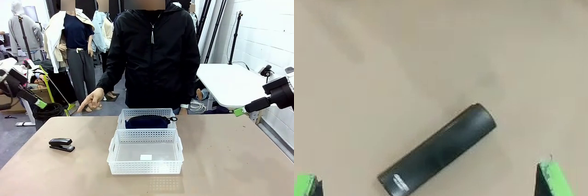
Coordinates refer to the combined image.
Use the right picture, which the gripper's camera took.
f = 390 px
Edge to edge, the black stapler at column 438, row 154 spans 29 millimeters.
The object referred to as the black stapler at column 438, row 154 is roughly 112 millimeters long.
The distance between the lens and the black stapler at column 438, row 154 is 333 millimeters.
